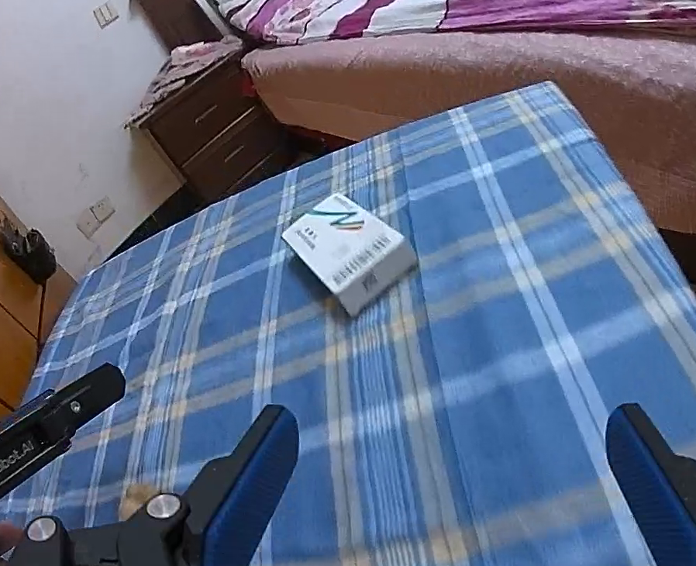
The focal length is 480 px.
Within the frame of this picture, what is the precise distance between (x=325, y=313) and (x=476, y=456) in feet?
0.423

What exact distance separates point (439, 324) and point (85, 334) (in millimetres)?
375

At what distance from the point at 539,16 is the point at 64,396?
79.6 cm

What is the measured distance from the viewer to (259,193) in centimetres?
42.8

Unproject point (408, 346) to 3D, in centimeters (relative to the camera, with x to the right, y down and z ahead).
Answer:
(2.9, 3.1, 22.7)

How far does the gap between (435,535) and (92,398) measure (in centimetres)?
16.1

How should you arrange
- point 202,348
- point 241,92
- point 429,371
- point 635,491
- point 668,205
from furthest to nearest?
point 241,92
point 668,205
point 202,348
point 429,371
point 635,491

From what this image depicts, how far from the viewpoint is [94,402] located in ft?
0.643

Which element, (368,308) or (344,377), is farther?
(368,308)

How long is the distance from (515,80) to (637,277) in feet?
2.002

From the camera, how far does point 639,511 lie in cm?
7.8

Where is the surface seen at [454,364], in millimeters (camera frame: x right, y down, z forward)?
(47, 37, 206)

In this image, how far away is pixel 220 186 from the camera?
5.717ft

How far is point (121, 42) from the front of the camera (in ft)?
5.318

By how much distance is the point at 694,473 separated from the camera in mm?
68

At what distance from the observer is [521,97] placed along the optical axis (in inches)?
13.54

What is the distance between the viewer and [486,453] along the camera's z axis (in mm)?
171

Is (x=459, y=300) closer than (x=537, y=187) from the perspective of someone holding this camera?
Yes

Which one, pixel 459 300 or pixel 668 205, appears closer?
pixel 459 300

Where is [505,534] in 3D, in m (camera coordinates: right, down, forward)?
(0.052, 0.090, 0.145)

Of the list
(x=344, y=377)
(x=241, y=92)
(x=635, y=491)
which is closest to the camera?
(x=635, y=491)

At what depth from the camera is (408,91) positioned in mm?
944

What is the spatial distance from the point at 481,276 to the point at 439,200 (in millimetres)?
78
